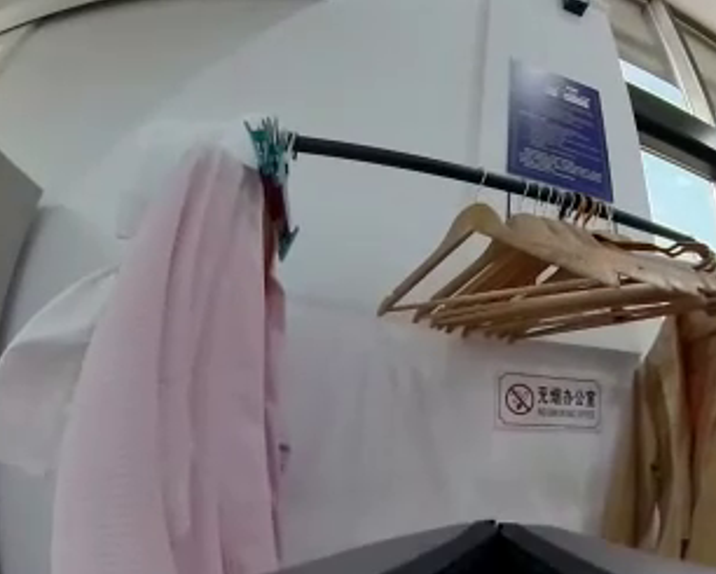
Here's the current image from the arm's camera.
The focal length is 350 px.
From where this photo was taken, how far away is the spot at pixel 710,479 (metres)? 0.298 m
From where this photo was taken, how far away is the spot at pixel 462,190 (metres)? 0.794 m
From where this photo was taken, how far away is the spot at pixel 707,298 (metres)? 0.295 m
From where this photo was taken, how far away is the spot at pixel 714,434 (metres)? 0.319 m
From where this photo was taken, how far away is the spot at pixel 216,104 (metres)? 0.921 m
